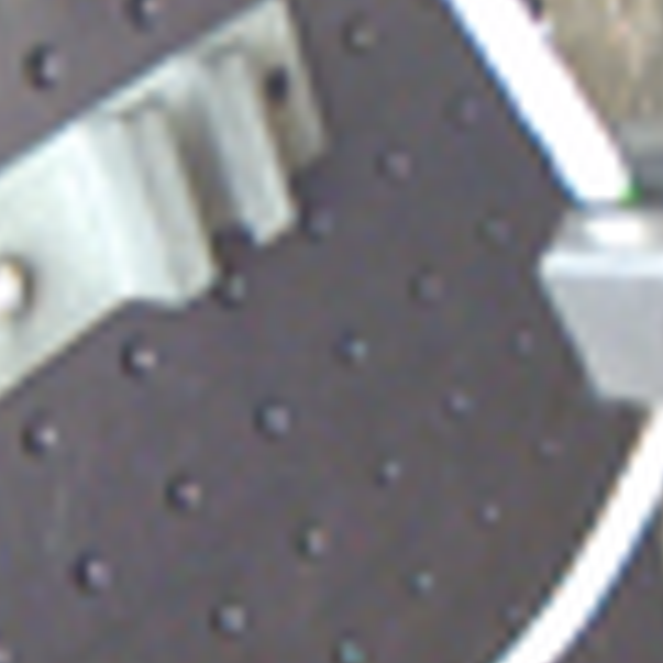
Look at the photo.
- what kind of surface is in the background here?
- dark surface with rows of small dots
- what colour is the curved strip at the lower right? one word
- White
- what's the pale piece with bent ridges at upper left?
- looks like a bracket
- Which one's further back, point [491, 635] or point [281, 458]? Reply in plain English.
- Point [491, 635] is further.
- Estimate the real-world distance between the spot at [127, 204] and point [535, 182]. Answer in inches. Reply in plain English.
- Around 5.0 in, point to point.
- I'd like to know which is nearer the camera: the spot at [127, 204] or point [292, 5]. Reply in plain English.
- The spot at [127, 204] is closest.
